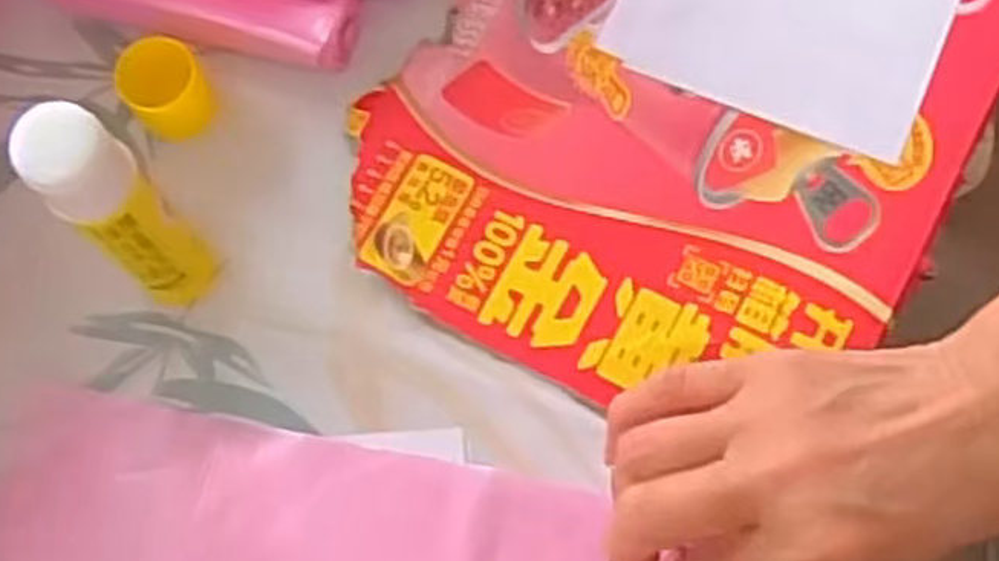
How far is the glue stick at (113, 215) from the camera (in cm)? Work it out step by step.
Endpoints: (20, 115), (208, 295)
Real span ≈ 8.5 cm
Apparent span = √((208 - 20)² + (295 - 115)²) = 260 px
Focal length ≈ 1150 px
Distance = focal length × real span / apparent span = 1150 × 8.5 / 260 = 37.6 cm
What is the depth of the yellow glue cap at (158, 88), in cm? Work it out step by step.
Endpoints: (166, 36), (166, 142)
Real span ≈ 4.0 cm
Apparent span = 142 - 36 = 106 px
Distance = focal length × real span / apparent span = 1150 × 4.0 / 106 = 43.4 cm
